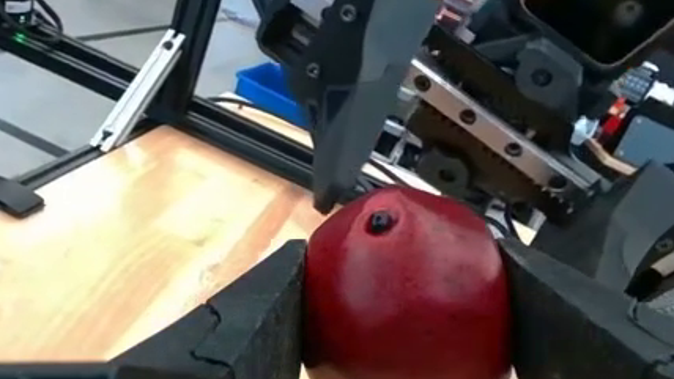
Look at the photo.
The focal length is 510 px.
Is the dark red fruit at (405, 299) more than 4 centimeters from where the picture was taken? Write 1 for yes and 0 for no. 1
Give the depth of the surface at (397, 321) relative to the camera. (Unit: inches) 3.4 inches.
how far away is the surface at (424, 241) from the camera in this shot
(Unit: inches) 3.6 inches.
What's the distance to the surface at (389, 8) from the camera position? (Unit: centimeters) 15.1 centimeters.
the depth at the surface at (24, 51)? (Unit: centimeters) 61.4 centimeters.
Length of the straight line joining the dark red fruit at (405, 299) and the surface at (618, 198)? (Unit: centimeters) 10.8 centimeters.
